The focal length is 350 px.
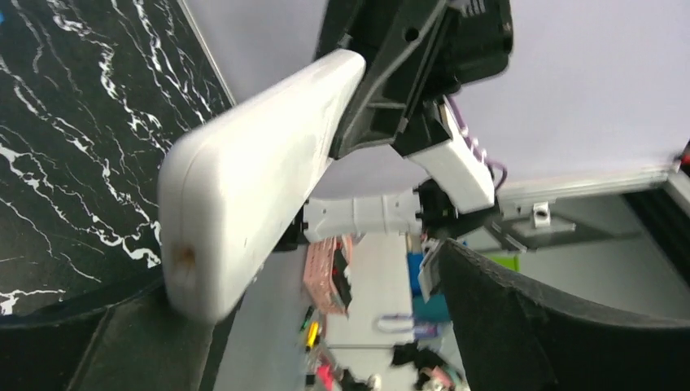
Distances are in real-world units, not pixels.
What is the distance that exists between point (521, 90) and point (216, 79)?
2.016ft

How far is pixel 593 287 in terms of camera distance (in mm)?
2666

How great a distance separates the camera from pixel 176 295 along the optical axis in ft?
0.253

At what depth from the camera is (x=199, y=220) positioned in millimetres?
64

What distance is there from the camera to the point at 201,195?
0.204 ft

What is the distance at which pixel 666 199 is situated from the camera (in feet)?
8.562

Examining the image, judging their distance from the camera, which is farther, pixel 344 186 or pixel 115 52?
pixel 344 186

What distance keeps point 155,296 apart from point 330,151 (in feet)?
0.310

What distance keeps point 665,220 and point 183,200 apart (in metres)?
3.588

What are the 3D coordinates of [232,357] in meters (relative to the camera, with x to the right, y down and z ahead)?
(-0.179, 0.266, 0.589)

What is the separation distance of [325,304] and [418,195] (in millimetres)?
583

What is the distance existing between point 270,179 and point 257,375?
0.683 meters

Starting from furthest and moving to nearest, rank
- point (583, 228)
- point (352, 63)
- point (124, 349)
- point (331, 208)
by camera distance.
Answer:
1. point (583, 228)
2. point (331, 208)
3. point (352, 63)
4. point (124, 349)

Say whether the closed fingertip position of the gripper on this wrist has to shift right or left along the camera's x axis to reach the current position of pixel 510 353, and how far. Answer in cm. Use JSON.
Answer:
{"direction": "right", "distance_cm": 4.5}

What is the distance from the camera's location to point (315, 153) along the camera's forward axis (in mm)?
125

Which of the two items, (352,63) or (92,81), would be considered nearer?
(352,63)

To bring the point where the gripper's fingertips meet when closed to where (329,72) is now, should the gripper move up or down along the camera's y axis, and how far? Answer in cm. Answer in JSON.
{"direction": "up", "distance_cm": 6.4}

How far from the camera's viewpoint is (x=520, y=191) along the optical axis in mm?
884

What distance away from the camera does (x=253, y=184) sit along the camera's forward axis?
7.3 centimetres

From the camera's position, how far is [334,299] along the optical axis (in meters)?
1.007

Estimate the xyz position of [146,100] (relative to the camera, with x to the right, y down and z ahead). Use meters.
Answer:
(-0.262, -0.134, 0.476)

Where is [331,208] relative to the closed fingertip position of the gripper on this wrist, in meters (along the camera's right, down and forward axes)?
(-0.010, -0.002, 0.448)

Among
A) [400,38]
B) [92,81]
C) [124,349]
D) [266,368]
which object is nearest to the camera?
[124,349]

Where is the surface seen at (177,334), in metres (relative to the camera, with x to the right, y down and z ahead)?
(-0.046, 0.039, 0.101)

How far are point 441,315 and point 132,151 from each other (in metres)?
2.571

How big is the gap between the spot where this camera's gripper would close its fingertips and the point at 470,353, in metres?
0.066
